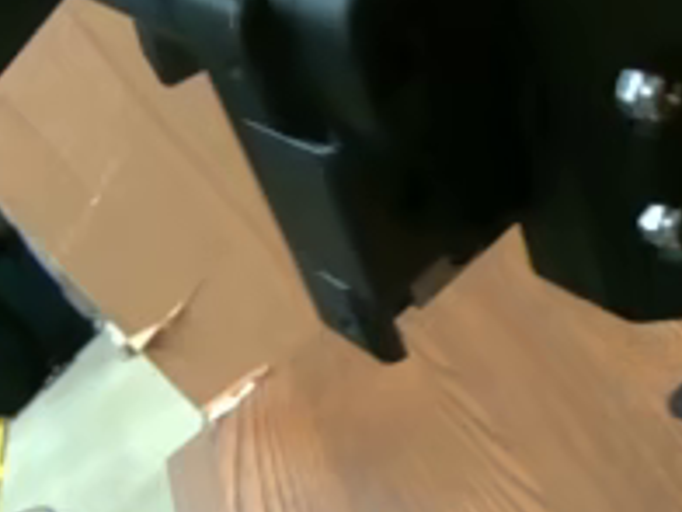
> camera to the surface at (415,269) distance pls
0.150 metres
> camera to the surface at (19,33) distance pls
0.216 metres
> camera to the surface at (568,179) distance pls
0.143 metres
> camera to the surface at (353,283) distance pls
0.147 metres
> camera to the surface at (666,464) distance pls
0.668 metres
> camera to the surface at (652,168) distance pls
0.135 metres
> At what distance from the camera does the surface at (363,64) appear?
0.119 metres
